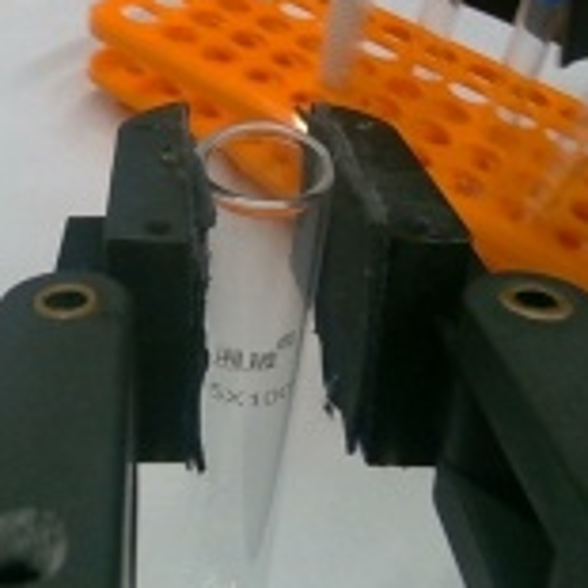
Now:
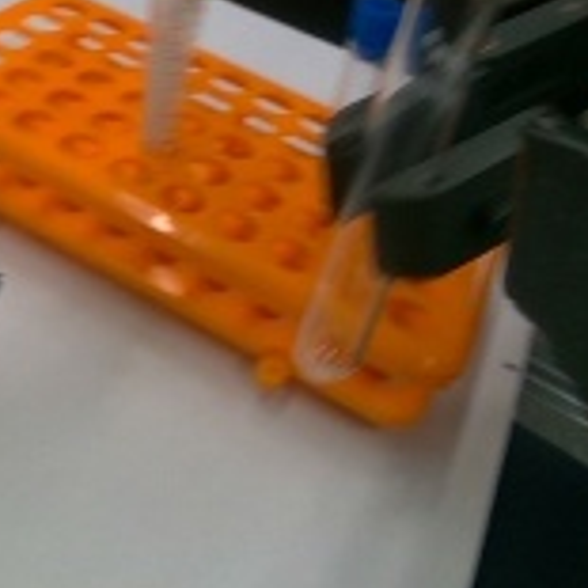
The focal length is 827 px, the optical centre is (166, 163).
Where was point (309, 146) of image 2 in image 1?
[473, 94]
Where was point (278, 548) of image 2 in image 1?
hidden
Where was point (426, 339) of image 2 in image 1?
out of view
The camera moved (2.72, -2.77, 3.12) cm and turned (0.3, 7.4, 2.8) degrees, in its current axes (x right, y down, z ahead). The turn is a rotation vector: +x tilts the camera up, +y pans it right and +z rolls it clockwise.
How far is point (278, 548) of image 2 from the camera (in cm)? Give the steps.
Same point in image 1: hidden, so can't triangulate
Depth by eye ≈ 25.7 cm
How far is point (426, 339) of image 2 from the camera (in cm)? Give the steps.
Same point in image 1: out of view, so can't triangulate
Depth by eye ≈ 27.2 cm
